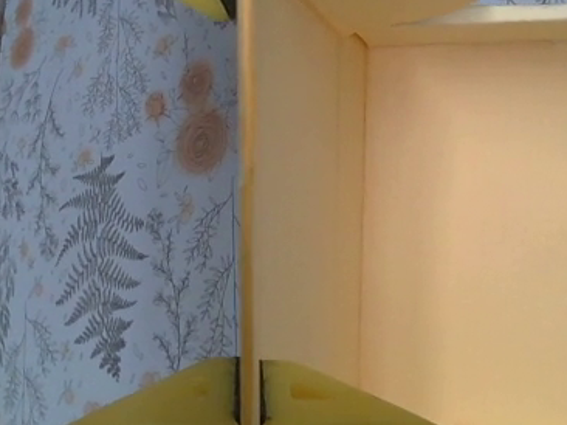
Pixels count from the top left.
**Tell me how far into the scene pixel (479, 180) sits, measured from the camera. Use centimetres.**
21.6 centimetres.

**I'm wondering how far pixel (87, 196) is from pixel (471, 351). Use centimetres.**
31.3 centimetres.

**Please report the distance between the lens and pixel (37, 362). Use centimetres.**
44.6 centimetres.

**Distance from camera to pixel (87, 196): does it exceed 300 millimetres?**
Yes.

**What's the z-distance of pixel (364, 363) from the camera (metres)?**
0.235 metres.

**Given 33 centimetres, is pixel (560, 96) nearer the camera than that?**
Yes.

